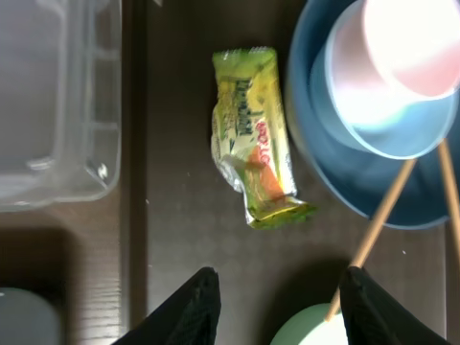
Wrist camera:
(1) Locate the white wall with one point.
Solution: This image doesn't seem to have a white wall in it.
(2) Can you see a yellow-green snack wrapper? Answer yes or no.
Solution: yes
